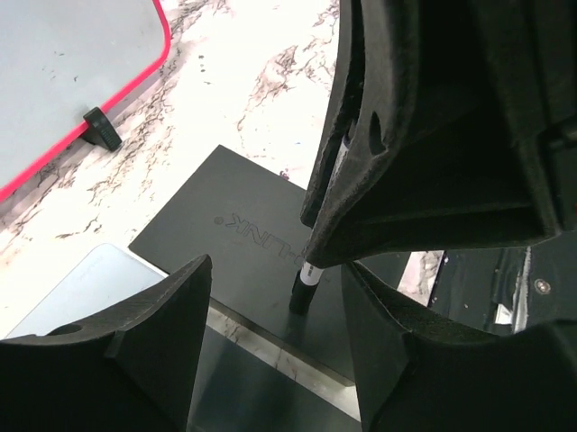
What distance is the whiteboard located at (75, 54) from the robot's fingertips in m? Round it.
Approximately 0.21 m.

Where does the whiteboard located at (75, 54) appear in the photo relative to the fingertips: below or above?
In the photo, the whiteboard located at (75, 54) is above the fingertips.

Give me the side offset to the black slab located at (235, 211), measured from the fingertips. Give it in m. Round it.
Best guess: 0.03 m left.

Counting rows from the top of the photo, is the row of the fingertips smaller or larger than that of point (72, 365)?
The row number is smaller for the fingertips.

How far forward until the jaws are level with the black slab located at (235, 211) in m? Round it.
It's 0.07 m.

